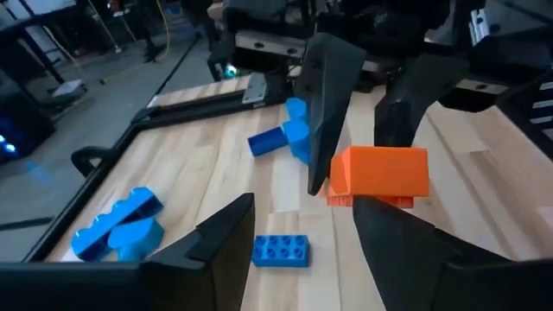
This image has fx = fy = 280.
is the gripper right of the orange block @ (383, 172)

no

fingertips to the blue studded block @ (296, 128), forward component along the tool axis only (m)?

0.355 m

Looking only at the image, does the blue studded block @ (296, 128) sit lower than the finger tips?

no

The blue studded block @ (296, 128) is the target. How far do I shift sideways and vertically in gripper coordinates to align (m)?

right 0.017 m, down 0.057 m

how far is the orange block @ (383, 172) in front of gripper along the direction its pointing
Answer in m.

0.005 m

